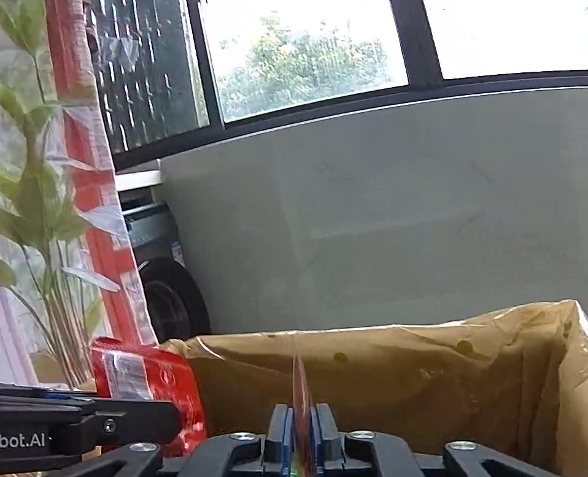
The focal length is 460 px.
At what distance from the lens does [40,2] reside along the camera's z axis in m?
0.660

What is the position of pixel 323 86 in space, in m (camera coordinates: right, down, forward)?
(0.098, -0.516, 1.489)

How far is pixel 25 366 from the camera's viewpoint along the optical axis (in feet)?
1.864

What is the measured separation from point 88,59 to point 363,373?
2.568 ft

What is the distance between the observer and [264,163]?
1.432 m

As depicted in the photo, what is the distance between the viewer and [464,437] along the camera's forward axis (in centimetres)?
25.9

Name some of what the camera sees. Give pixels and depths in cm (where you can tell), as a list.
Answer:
- red packet [145,382]
- thin orange-red packet [303,438]
- plant [16,217]: 59.9 cm
- box [483,382]: 25.2 cm

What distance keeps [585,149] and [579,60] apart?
1.175 feet

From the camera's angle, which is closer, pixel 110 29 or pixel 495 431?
pixel 495 431

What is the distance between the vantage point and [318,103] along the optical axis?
1.484 meters

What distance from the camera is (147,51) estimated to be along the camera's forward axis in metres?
1.635

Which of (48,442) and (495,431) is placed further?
(495,431)

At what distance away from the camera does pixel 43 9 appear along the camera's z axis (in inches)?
26.30

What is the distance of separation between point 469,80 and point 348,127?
0.447 m

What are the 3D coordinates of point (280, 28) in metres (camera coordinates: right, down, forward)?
(-0.045, -0.731, 1.475)

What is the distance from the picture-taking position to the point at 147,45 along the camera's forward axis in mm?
1633

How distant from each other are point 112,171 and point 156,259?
1.748 feet

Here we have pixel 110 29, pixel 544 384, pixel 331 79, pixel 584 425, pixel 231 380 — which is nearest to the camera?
pixel 584 425
